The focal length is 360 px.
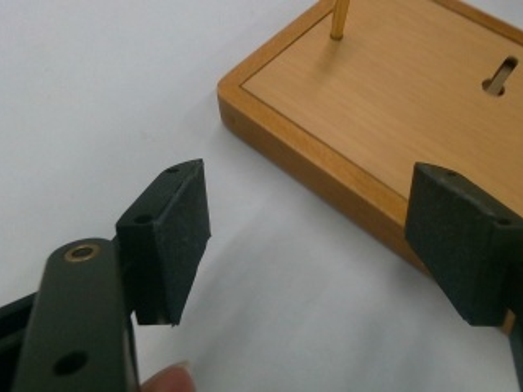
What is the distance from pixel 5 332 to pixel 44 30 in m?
0.177

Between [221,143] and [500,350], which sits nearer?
[500,350]

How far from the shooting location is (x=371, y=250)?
0.133 meters

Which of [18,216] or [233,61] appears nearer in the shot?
[18,216]

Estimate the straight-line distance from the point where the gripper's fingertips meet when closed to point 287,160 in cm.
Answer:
3.4

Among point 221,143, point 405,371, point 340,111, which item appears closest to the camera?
point 405,371

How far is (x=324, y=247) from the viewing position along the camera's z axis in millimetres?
134

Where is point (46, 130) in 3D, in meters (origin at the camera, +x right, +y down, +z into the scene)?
(-0.093, -0.029, 0.159)

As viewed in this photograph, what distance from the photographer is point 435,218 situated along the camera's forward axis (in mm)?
89

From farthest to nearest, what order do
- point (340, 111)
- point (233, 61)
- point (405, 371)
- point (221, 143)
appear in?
1. point (233, 61)
2. point (221, 143)
3. point (340, 111)
4. point (405, 371)

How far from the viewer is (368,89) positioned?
139 mm

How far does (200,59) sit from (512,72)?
0.142 meters

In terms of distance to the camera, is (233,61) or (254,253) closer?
(254,253)

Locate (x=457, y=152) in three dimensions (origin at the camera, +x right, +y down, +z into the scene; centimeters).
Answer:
(7.1, -1.6, 12.4)

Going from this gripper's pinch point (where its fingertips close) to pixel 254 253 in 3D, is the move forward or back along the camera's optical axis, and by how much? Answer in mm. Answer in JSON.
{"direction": "forward", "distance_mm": 26}

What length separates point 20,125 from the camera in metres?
0.161

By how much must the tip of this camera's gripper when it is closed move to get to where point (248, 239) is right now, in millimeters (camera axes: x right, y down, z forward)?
(-16, 21, 29)

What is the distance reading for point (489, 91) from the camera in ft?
0.452

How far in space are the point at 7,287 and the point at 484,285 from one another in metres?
0.148

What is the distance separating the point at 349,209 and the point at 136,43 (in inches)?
5.41

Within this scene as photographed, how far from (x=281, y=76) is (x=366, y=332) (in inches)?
4.04

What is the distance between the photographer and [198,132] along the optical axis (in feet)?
0.521

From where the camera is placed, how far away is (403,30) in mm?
154

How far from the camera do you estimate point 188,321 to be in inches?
4.81

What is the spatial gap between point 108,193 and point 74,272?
0.084m

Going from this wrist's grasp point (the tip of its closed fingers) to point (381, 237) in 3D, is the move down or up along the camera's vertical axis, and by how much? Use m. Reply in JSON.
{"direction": "down", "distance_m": 0.020}

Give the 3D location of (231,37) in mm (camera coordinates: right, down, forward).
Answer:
(-16, -83, 186)
